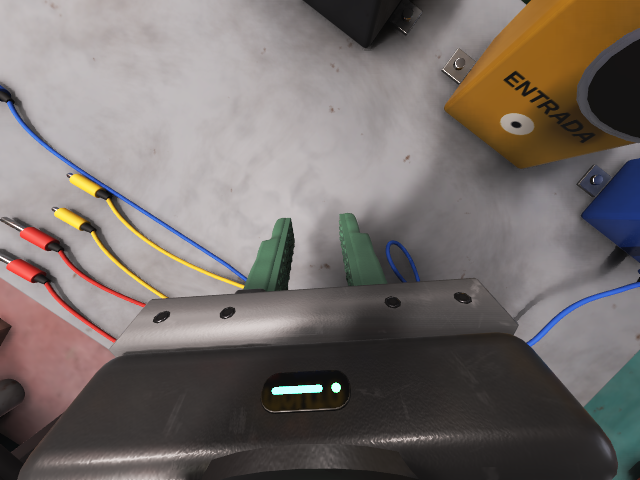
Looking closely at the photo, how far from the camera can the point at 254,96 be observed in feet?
0.76

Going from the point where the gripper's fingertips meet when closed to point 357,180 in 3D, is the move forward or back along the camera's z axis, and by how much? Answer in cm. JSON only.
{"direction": "forward", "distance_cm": 7.4}

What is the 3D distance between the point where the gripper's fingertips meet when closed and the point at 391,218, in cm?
11.0

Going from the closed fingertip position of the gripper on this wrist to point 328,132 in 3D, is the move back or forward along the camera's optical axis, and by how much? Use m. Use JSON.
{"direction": "forward", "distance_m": 0.069}

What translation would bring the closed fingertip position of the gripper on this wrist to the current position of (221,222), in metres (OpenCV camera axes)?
(-0.102, -0.010, 0.082)

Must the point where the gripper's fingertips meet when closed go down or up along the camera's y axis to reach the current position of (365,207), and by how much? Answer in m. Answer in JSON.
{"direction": "up", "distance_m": 0.025}

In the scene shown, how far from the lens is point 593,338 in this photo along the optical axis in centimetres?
25.0

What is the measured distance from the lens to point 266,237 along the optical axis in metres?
0.25

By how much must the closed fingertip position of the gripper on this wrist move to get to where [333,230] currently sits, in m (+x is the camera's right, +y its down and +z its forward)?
(0.017, -0.002, 0.080)

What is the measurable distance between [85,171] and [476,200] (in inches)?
15.98

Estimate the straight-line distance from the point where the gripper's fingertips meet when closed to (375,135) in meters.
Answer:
0.13

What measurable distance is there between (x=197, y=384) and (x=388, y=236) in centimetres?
21.8

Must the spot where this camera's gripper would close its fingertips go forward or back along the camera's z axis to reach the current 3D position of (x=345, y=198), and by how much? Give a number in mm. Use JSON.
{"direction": "forward", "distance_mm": 76}

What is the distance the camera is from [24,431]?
1.23m

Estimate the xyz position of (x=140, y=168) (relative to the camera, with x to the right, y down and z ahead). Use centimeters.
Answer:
(-18.7, -7.4, 24.2)

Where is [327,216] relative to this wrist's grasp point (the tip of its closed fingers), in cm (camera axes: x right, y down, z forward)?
(1.0, -1.6, 7.9)

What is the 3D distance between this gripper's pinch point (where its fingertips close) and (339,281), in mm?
104

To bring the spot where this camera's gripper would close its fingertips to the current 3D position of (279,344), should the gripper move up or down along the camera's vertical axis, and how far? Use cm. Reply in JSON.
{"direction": "down", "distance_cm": 3.7}

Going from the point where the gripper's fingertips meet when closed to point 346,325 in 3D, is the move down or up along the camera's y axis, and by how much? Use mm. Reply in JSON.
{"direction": "down", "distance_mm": 32}

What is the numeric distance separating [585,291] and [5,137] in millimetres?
626
